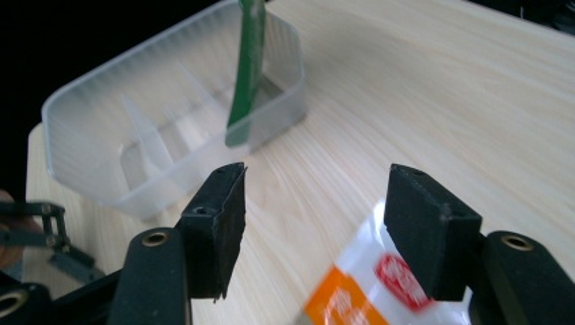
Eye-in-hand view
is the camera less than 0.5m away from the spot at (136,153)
Yes
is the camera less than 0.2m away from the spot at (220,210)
Yes
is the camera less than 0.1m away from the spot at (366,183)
No
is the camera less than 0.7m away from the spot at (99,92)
Yes
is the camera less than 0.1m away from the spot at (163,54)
No
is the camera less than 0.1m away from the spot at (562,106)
No
